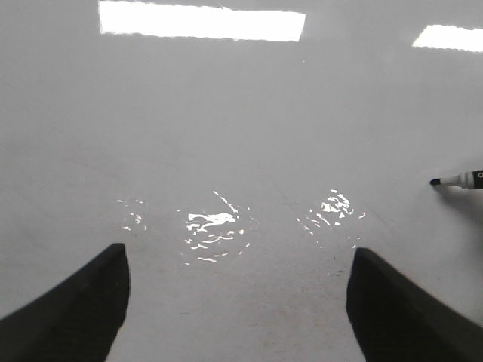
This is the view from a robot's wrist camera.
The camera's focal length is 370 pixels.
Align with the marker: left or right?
right
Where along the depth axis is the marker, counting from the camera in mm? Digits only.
297
